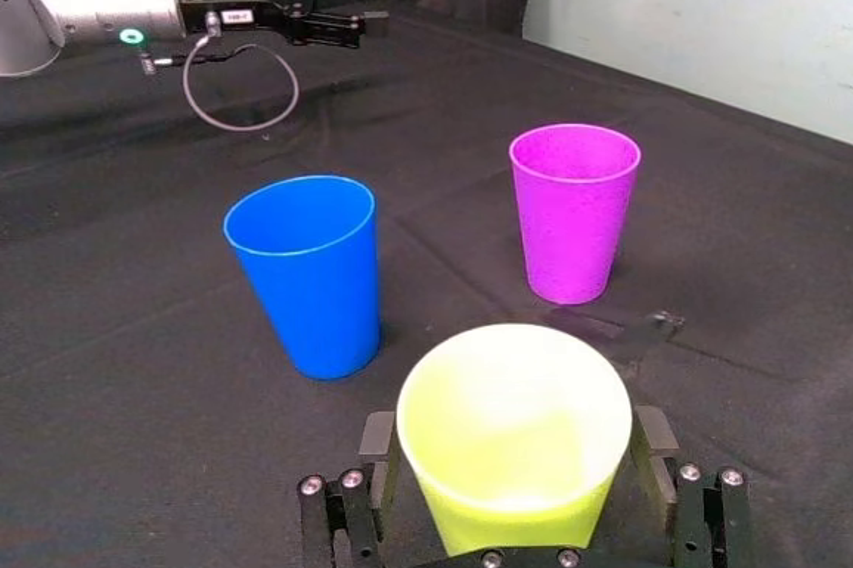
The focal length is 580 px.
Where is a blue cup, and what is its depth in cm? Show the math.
Pixel: (303, 235)
Edges: (282, 182), (372, 356)
Span in pixels = sqrt((372 - 282)**2 + (356 - 182)**2) = 196 px
True span ~ 9.3 cm
Distance from the camera = focal length * true span / span in pixels = 580 * 9.3 / 196 = 27.5 cm
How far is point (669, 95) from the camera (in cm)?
55.3
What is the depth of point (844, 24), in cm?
66.3
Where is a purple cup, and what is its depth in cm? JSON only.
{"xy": [592, 191], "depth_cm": 26.3}
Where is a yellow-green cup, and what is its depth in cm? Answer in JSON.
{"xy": [517, 413], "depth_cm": 19.2}
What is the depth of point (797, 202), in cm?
39.0
